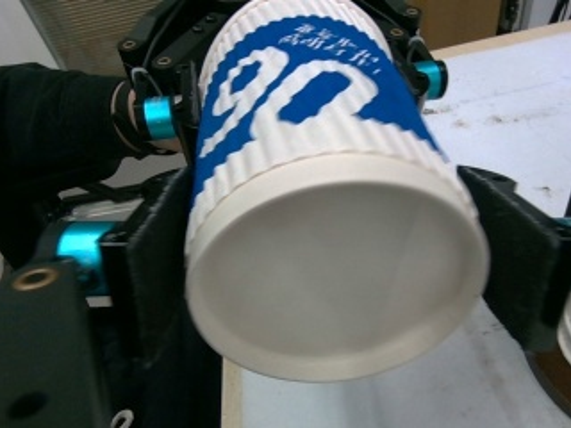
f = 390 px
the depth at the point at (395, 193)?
7cm
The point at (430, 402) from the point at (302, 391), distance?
7cm
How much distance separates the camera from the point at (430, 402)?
21cm
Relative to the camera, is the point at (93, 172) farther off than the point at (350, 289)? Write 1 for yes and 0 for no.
1
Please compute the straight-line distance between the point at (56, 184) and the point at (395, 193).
37cm
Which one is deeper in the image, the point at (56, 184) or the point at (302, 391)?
the point at (56, 184)
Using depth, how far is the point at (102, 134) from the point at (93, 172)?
6cm
